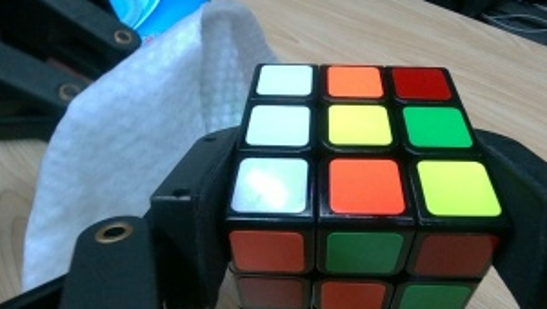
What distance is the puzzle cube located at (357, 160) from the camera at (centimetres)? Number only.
7.5
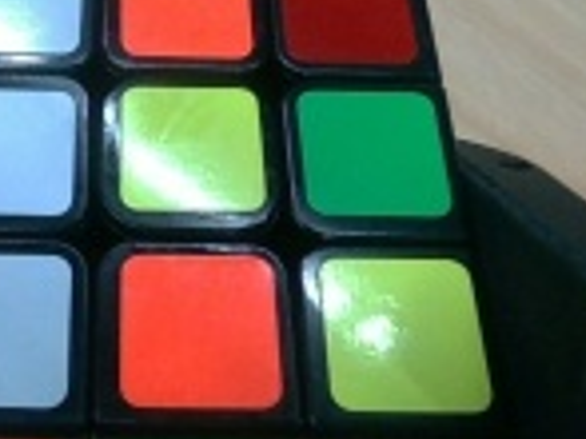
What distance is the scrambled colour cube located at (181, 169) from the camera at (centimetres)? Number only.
7.6
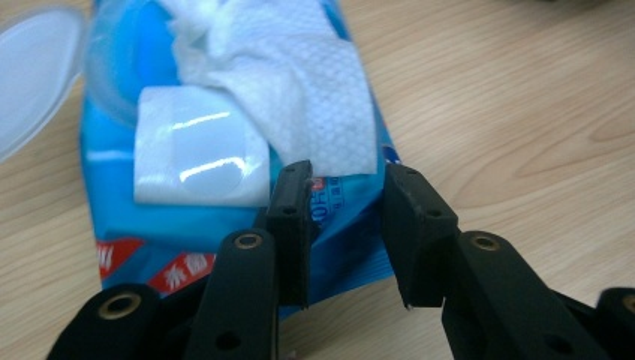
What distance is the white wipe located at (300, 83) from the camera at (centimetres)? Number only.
12.9
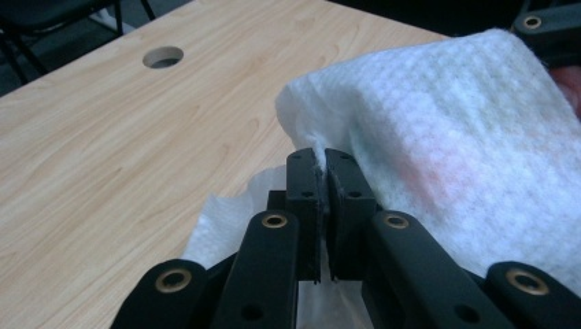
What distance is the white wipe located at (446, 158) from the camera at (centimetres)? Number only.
10.2
